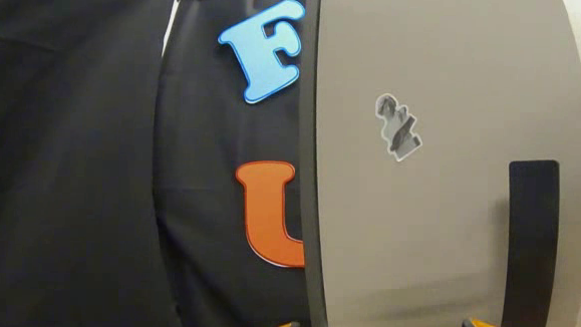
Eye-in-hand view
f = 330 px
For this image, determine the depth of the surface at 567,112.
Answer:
Approximately 15.6 centimeters.
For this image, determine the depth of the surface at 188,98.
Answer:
Approximately 88.5 centimeters.
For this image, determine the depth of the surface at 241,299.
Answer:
Approximately 83.3 centimeters.
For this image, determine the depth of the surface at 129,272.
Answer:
Approximately 70.9 centimeters.
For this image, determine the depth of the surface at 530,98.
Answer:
Approximately 17.7 centimeters.
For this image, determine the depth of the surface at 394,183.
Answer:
Approximately 25.7 centimeters.
